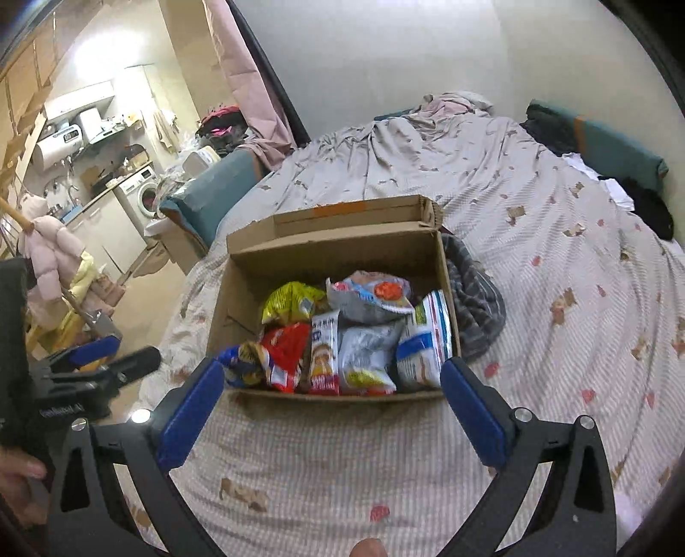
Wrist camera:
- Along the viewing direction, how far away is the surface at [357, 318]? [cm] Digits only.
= 30.8
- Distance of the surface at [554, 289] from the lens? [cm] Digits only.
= 30.1
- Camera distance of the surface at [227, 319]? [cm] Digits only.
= 33.5
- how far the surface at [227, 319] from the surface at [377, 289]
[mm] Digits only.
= 201
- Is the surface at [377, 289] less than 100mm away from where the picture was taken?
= No
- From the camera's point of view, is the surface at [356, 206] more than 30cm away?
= Yes
